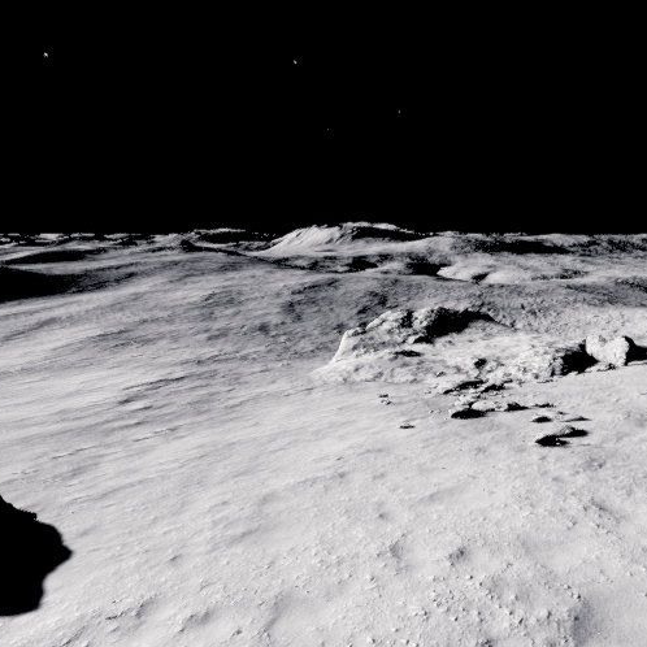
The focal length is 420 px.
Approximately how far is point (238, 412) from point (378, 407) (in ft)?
24.6

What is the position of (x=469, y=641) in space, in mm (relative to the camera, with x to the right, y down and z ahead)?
(1761, 3840, 4821)

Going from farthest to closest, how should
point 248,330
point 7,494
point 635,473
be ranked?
1. point 248,330
2. point 7,494
3. point 635,473

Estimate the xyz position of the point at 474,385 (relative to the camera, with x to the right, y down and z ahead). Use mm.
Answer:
(9319, 3899, 25173)

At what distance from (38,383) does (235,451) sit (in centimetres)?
3057

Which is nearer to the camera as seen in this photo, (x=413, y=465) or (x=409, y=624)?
(x=409, y=624)

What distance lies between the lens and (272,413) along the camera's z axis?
21092 millimetres

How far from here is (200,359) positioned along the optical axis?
4512cm

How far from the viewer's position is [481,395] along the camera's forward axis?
21.2m

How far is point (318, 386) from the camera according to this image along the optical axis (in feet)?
96.4

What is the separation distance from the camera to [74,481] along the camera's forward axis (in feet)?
44.1

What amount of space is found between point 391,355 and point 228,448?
2183 centimetres

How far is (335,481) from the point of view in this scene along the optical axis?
10.8 m

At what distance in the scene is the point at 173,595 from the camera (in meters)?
6.63

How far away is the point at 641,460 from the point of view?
963cm

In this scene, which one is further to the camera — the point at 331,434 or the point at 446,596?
the point at 331,434

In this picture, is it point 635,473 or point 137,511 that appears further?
point 137,511

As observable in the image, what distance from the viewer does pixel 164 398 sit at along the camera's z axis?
2775cm

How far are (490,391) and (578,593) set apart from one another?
1783 centimetres

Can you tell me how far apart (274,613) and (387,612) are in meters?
1.62

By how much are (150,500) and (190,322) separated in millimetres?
60085

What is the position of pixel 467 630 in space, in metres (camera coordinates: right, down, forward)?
(1.79, 3.84, 4.99)

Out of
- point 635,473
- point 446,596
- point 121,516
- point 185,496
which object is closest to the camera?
point 446,596
